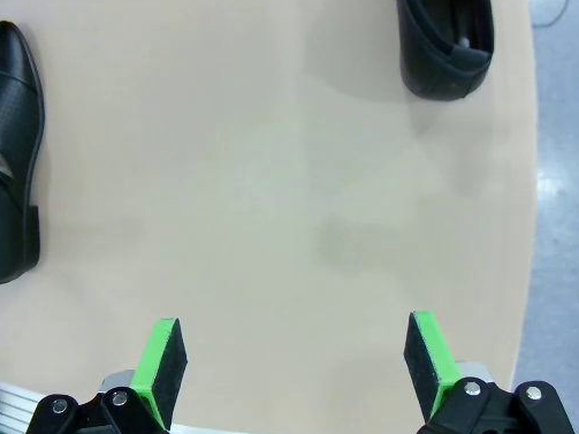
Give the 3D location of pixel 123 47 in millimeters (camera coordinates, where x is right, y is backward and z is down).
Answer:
(-158, -355, -160)

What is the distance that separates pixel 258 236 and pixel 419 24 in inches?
8.54

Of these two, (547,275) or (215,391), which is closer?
(215,391)

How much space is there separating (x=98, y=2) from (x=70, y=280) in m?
0.286

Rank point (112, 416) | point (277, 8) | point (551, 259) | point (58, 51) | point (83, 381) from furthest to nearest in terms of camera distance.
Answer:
point (551, 259) → point (83, 381) → point (58, 51) → point (277, 8) → point (112, 416)

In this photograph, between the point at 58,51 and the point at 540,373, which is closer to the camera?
the point at 58,51

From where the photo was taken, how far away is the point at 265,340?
37.8 cm

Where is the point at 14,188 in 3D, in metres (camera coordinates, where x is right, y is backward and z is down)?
(-0.263, -0.340, -0.026)

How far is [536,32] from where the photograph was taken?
110.6cm

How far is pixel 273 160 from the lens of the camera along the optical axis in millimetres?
354

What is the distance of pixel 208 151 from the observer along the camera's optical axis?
1.178 feet

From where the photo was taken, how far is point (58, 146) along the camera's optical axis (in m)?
0.375

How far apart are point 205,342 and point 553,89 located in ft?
4.264

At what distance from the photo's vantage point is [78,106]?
367mm

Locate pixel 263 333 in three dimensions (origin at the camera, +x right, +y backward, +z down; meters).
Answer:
(-0.024, -0.377, 0.107)

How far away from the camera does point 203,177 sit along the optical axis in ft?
1.191

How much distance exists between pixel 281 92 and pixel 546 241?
1.198 m

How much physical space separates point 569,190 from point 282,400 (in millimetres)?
1224

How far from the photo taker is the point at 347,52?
1.099 ft

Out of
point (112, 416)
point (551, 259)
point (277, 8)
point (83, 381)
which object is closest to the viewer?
point (112, 416)

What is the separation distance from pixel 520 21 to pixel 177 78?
1.046 feet

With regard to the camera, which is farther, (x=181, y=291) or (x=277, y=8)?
(x=181, y=291)

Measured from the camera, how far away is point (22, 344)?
416mm
